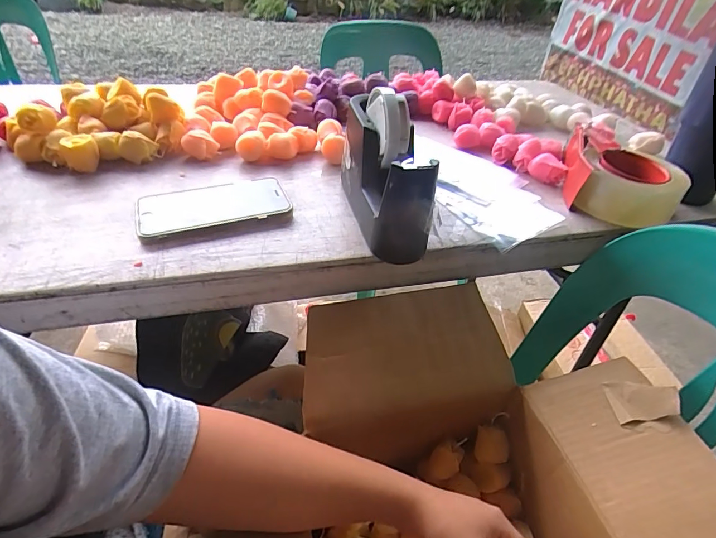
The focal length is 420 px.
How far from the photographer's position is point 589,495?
1.218ft

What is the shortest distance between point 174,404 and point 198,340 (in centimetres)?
34.2

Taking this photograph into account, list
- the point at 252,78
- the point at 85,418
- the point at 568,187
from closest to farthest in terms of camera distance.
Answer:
the point at 85,418, the point at 568,187, the point at 252,78

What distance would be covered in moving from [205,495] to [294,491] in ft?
0.20

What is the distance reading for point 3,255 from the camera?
1.291 feet

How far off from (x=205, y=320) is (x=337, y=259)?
331 mm

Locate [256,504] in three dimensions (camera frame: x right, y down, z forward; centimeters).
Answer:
(-7.4, 17.2, 30.9)

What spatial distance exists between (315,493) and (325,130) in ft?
1.52

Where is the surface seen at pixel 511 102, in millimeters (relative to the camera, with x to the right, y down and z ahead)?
(272, -295, 750)

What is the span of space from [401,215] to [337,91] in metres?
0.39

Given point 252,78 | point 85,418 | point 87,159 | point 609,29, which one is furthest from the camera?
point 609,29

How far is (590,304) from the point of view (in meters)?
0.53

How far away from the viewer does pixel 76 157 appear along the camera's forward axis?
506 mm

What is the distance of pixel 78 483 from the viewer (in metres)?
0.23

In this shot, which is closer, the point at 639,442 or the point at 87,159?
the point at 639,442

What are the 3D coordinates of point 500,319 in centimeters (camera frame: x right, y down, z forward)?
(39.7, 14.1, 117.9)

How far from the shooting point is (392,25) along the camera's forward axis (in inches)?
50.15

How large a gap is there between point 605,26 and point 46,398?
276.9 cm

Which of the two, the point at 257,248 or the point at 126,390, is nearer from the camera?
the point at 126,390

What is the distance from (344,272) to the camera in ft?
1.43

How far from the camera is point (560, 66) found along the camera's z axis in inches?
96.75

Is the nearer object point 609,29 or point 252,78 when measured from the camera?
point 252,78

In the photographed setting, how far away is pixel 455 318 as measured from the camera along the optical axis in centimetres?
45.8
